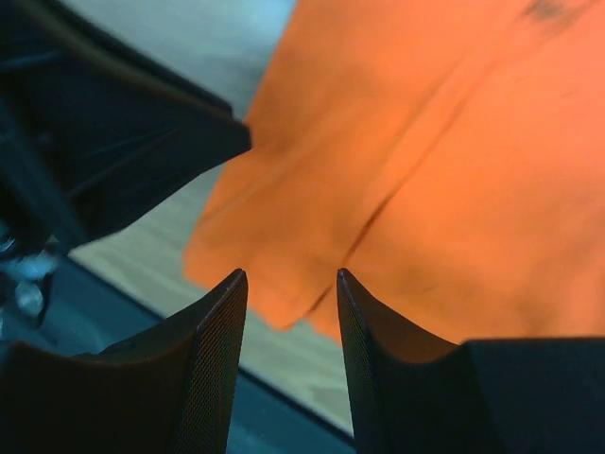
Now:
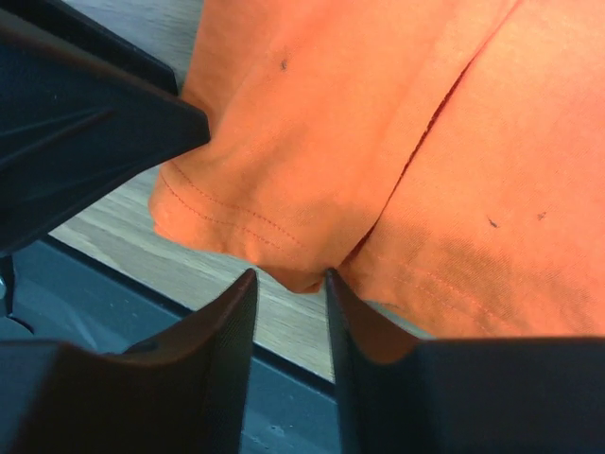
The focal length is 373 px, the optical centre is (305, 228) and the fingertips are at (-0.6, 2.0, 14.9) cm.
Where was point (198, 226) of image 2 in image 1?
[214, 277]
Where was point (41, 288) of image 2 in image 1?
[72, 309]
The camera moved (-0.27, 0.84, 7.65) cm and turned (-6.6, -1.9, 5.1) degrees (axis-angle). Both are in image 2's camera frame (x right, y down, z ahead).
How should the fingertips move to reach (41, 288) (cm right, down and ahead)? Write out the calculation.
Same point in image 1: (72, 309)
Lens distortion: small
Without the rotation = (72, 309) rotated by (6.6, 1.9, -5.1) degrees = (99, 283)
Shift in x = 99 - 41 = 58 px
Pixels from centre = 99 - 305 = -206 px
Depth = (focal length * move right - pixels from centre * move ahead) / shift = (373 * (-0.27) - (-206) * 7.65) / 58 = (-100.71 - (-1575.9)) / 58 = 1475.19 / 58 = 25.4 cm
Right of the camera ~ -18.3 cm
Down from the camera ~ 4.2 cm
From the fingertips = (right, down, depth) - fingertips = (-18.3, 4.2, 25.4) - (-0.6, 2.0, 14.9) = (-17.7, 2.2, 10.5) cm
Would the fingertips close on that exact spot? no
